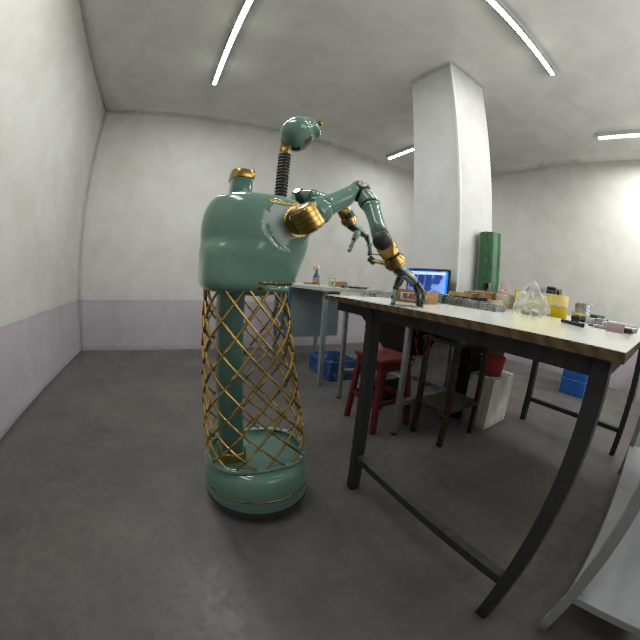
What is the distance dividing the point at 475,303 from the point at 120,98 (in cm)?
362.0

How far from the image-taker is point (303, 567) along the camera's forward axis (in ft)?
2.292

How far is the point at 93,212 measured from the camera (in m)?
2.421

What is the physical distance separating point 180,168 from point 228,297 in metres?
2.848

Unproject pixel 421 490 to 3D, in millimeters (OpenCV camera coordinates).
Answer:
(434, 730, 1101)

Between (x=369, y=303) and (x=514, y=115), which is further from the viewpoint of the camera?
(x=514, y=115)

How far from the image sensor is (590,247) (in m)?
2.509

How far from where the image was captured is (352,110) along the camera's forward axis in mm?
2643

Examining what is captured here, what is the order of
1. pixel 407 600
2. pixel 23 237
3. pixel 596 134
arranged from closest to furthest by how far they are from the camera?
pixel 407 600 < pixel 23 237 < pixel 596 134

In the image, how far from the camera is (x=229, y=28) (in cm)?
138.9

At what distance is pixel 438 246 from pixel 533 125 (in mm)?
2035

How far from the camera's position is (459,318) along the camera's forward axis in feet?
2.073

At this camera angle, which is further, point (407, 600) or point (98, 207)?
point (98, 207)

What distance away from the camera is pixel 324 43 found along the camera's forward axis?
1610 mm

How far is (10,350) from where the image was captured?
3.546 feet

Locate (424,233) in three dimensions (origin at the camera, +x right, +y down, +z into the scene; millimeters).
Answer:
(769, -637, 2072)

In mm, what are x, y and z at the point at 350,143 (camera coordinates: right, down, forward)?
(400, -2314, 3485)

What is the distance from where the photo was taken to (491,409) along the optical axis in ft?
5.387

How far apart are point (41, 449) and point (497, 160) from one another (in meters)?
5.154

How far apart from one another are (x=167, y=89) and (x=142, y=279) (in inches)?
79.10

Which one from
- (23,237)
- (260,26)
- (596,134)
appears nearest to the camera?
(23,237)

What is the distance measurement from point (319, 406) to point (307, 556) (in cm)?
124.8

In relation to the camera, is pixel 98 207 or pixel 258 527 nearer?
pixel 258 527
